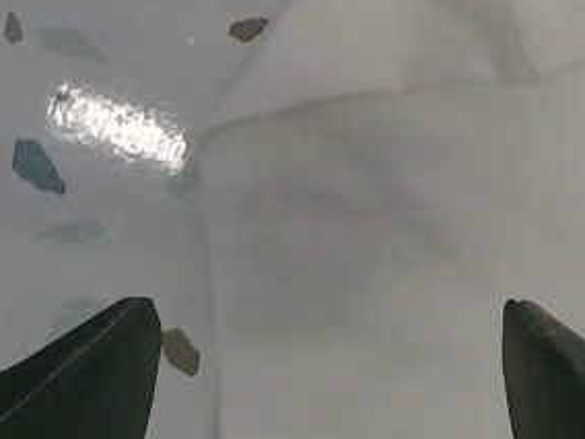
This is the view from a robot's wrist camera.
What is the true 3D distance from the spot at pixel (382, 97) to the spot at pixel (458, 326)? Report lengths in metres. About 0.062 metres
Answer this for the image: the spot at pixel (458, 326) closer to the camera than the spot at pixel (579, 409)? No
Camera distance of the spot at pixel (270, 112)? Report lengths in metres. About 0.191 metres
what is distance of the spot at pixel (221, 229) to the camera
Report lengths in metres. About 0.200 metres
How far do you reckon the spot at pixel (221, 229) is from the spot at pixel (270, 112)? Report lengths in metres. About 0.032 metres
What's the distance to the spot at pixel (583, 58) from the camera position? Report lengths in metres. About 0.168 metres
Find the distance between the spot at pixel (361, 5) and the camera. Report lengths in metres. About 0.182 metres
